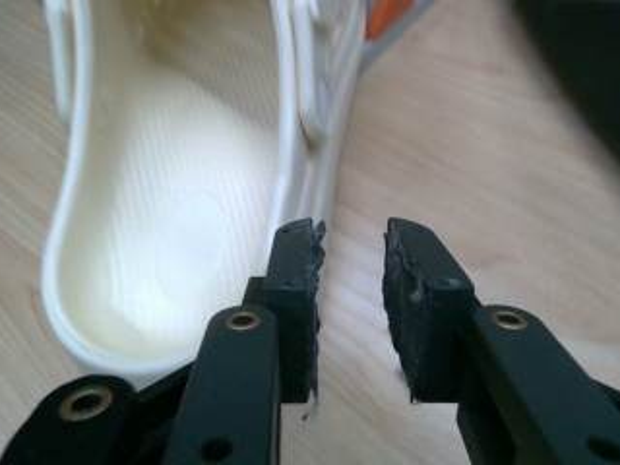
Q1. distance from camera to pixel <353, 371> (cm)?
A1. The camera is 15cm from pixel <353, 371>.

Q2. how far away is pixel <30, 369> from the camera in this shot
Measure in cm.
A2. 17cm from the camera.

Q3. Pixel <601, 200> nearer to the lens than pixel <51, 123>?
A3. Yes.

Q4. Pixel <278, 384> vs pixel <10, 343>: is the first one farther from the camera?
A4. No.

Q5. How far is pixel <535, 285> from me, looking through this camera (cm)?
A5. Approximately 16cm.

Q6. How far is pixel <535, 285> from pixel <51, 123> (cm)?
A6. Looks like 25cm.

